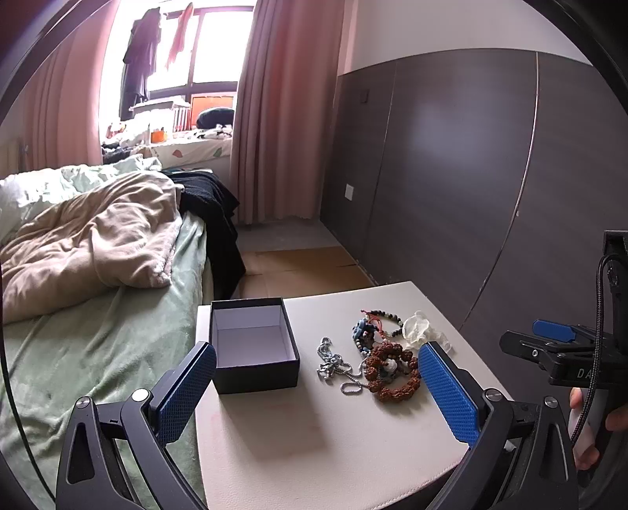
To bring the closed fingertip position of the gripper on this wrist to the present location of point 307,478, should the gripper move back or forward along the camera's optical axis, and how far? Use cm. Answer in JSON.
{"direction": "forward", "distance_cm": 5.4}

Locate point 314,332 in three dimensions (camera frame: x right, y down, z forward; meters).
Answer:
(-0.003, 0.093, 0.375)

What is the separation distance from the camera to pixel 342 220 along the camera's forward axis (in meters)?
1.557

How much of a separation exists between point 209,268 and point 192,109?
1.923 meters

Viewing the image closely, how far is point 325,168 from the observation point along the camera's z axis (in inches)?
65.47

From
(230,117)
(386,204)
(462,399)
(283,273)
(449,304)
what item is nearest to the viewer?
(462,399)

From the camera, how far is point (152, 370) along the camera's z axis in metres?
0.260

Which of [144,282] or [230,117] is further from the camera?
[230,117]

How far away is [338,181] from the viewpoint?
1.547 metres

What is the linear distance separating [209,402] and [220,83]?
8.955ft

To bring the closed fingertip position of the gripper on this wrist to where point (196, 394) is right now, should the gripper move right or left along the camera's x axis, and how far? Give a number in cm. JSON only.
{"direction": "left", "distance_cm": 4.9}

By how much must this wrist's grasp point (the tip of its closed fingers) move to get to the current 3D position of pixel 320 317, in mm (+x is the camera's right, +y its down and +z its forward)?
(8, 40, 273)

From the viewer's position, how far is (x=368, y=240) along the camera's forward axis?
50.94 inches

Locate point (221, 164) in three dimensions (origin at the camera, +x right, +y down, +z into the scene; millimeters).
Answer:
(-645, -741, 1445)

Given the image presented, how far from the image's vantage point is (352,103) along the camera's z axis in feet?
4.012

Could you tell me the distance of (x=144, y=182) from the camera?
1.996 ft

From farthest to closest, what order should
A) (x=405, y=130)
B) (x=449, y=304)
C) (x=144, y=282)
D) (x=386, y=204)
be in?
(x=386, y=204) → (x=405, y=130) → (x=449, y=304) → (x=144, y=282)

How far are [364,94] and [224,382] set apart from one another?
1.481 metres

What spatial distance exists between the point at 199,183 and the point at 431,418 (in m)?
1.152

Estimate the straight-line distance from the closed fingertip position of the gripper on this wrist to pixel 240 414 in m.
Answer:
0.194

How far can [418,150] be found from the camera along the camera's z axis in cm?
84.2

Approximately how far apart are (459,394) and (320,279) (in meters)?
1.196

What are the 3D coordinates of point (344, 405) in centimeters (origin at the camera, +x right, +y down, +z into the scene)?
(3.5, 16.7, 27.0)

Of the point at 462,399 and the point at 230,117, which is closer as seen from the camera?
the point at 462,399

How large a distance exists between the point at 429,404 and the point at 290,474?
0.204 metres

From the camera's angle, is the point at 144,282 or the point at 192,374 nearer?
the point at 192,374

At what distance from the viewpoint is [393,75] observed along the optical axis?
33.27 inches
